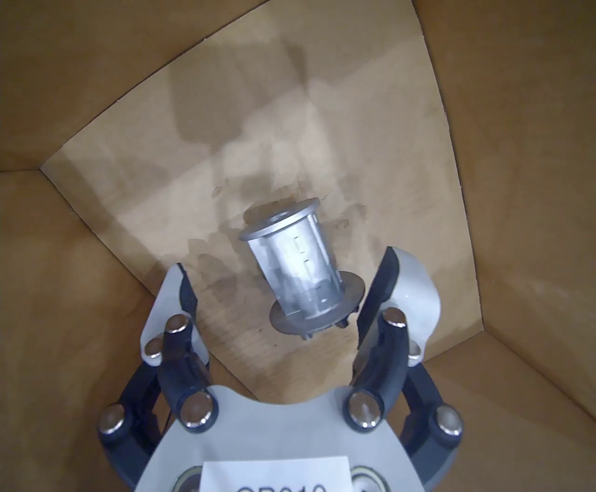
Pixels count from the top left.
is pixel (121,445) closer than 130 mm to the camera yep
